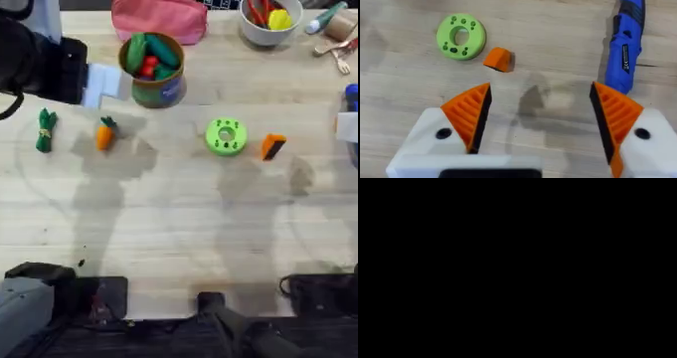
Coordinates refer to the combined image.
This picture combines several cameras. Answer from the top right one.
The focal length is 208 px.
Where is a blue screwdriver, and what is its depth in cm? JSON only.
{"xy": [626, 42], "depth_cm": 35.4}
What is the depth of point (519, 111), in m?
0.395
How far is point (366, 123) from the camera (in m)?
0.407
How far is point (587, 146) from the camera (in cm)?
38.5
